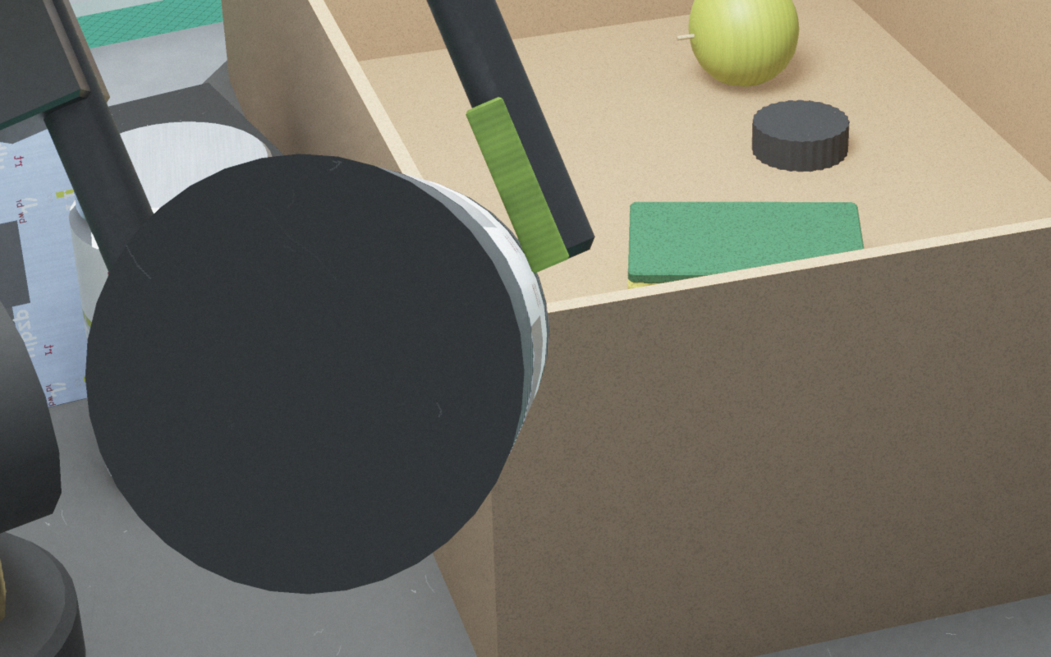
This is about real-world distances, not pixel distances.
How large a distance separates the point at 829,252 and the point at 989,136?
8.57 inches

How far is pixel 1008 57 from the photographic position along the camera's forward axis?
48.05 inches

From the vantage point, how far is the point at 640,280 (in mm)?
1062

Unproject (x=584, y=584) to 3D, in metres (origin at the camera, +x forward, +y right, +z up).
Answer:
(0.829, 0.022, -0.094)

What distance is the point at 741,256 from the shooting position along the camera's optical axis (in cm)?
107.1

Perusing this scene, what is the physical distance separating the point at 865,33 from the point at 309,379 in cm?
110.8

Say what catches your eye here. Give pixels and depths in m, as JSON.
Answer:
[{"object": "bottle", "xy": [314, 369], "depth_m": 0.306}]

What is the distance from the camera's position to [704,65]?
1.295 meters

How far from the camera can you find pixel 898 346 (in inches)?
32.11

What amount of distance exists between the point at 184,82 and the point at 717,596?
1.844m

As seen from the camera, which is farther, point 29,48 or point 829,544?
point 829,544

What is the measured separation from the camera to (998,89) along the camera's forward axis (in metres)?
1.238

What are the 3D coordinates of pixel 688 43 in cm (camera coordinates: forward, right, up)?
(136.4, 9.9, 17.3)

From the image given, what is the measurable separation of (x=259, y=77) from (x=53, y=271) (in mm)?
241

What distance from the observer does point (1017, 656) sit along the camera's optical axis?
0.867 metres

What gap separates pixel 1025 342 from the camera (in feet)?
2.729

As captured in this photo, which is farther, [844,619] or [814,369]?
[844,619]

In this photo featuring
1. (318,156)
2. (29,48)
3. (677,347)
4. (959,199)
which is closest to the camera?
(318,156)
